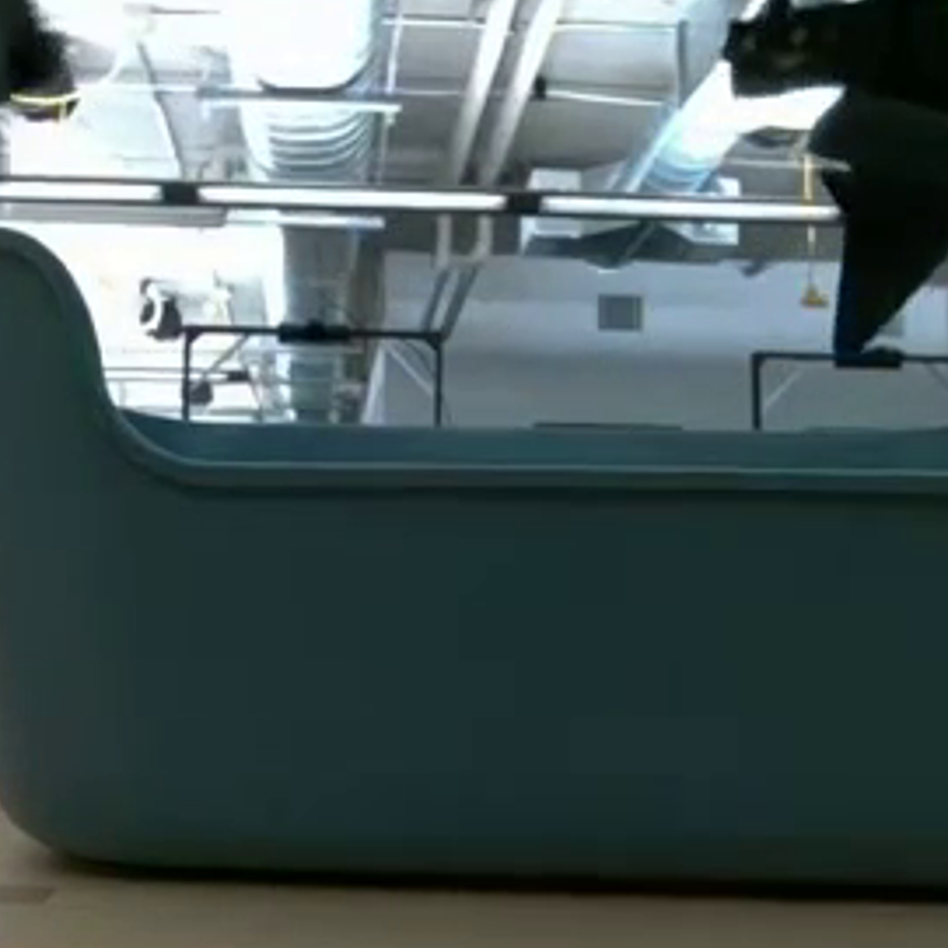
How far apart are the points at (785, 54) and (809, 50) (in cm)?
0.9
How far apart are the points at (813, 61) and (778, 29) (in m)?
0.02
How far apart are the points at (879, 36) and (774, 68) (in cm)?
3.7
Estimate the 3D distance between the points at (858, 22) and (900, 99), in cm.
7.3
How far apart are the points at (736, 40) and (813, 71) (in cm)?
3.4
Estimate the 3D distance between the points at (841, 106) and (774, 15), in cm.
6.7
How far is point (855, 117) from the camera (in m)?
0.38
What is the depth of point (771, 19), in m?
0.42
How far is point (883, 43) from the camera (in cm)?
42.1
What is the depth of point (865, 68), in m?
0.43
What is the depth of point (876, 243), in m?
0.44
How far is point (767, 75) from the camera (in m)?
0.45
